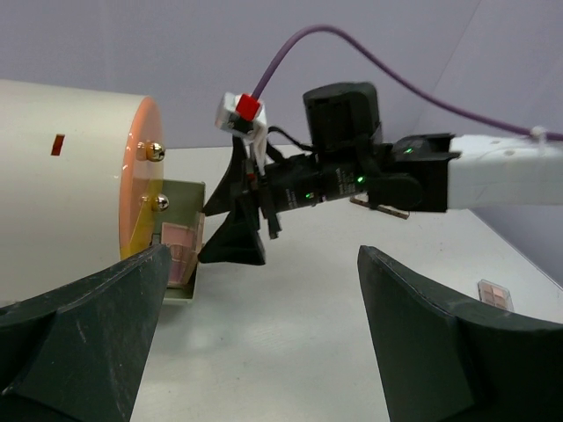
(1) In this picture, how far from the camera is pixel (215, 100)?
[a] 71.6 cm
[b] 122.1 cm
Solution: a
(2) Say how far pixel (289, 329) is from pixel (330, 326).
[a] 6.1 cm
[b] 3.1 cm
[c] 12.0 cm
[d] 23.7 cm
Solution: a
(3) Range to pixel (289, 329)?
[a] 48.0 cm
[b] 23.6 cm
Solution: a
